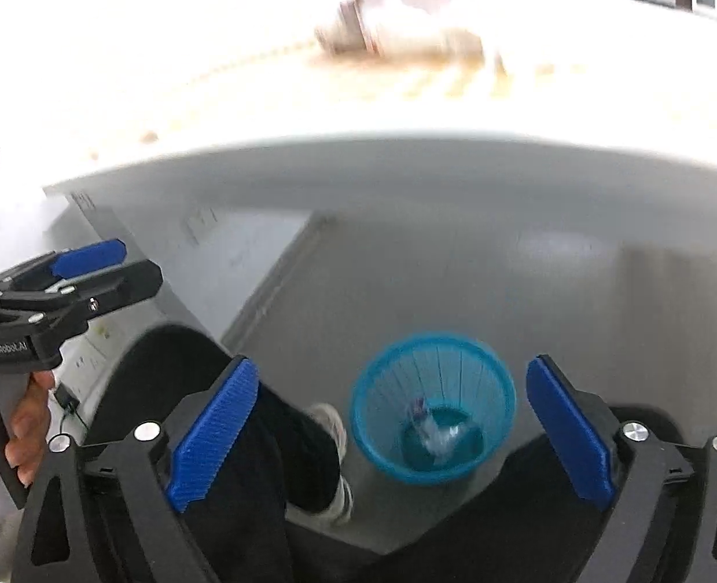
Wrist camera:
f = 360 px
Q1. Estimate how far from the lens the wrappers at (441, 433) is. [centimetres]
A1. Estimated at 71 centimetres.

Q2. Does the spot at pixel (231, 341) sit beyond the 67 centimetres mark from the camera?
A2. yes

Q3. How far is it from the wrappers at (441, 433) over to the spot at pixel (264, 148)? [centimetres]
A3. My estimate is 70 centimetres.

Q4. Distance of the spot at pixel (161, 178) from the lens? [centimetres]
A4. Maybe 22 centimetres.

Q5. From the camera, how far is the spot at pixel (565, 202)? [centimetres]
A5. The camera is 12 centimetres from the spot at pixel (565, 202).

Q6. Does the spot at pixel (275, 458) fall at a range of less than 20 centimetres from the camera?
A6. no

